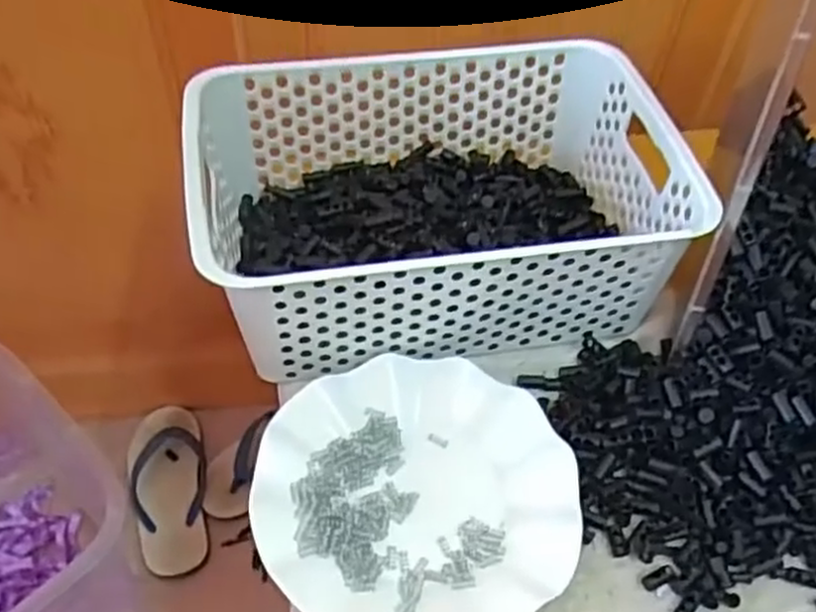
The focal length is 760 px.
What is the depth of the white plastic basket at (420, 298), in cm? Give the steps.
Edges: (189, 249), (708, 178)
True size: about 35.9 cm
Size in pixels = sqrt((708 - 189)^2 + (249 - 178)^2) = 524 px
Distance from the camera = focal length * true size / size in pixels = 760 * 35.9 / 524 = 52.1 cm
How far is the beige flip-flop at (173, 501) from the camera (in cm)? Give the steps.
Edges: (165, 405), (171, 577)
True size: about 22.2 cm
Size in pixels = sqrt((171 - 165)^2 + (577 - 405)^2) = 172 px
Distance from the camera = focal length * true size / size in pixels = 760 * 22.2 / 172 = 98.1 cm
